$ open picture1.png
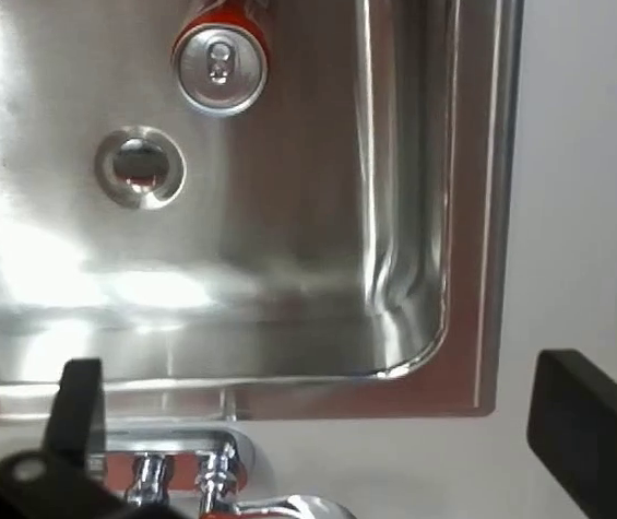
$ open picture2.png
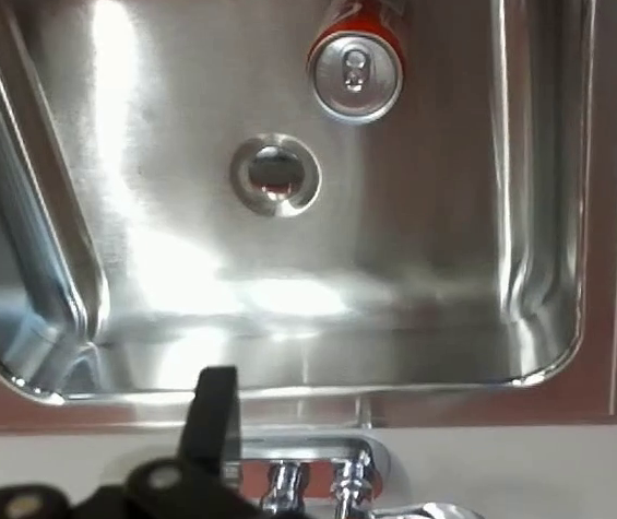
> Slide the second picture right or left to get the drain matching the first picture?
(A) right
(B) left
B
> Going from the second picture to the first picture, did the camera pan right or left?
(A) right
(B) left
A
